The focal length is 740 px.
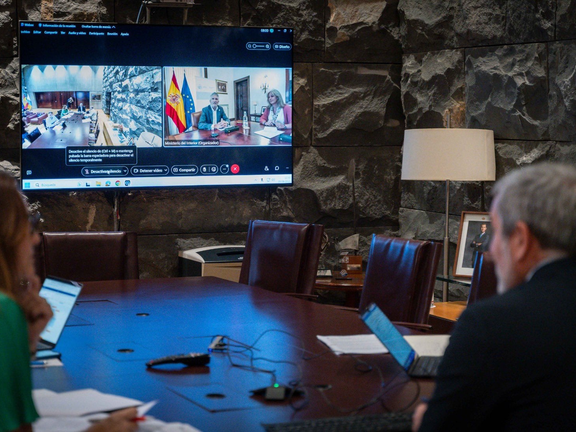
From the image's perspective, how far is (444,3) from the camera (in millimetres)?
4825

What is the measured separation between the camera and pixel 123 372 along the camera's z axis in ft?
6.57

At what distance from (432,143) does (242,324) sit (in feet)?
6.83

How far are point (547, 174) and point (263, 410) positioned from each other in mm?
808

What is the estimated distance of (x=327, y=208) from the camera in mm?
5263

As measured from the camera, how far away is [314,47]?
203 inches

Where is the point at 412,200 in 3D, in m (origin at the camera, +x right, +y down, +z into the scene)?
(0.89, -0.11, 5.31)

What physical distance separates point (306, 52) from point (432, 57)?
0.86m

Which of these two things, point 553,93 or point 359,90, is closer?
point 553,93

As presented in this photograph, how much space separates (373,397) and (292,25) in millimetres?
3749

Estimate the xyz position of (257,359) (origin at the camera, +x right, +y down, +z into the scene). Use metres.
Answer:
(-0.09, 0.41, 2.15)

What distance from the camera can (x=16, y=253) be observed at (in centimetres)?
138

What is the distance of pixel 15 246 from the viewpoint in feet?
4.47

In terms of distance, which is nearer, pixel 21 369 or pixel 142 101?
pixel 21 369

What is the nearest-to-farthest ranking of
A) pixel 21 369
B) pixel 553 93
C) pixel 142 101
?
1. pixel 21 369
2. pixel 553 93
3. pixel 142 101

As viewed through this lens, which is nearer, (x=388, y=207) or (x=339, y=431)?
(x=339, y=431)

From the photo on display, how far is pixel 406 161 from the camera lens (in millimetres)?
4492

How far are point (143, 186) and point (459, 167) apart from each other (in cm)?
198

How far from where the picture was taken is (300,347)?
2.30 m

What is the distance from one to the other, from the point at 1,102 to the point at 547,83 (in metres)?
3.21

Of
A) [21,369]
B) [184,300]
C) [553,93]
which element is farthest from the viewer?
[553,93]

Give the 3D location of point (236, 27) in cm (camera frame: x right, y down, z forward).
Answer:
(-34, -123, 488)

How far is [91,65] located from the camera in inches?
181
